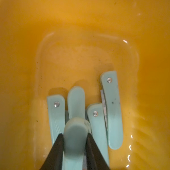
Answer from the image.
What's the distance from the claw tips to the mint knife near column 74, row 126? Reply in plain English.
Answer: Right now, the mint knife near column 74, row 126 is 2.2 centimetres from the gripper tips.
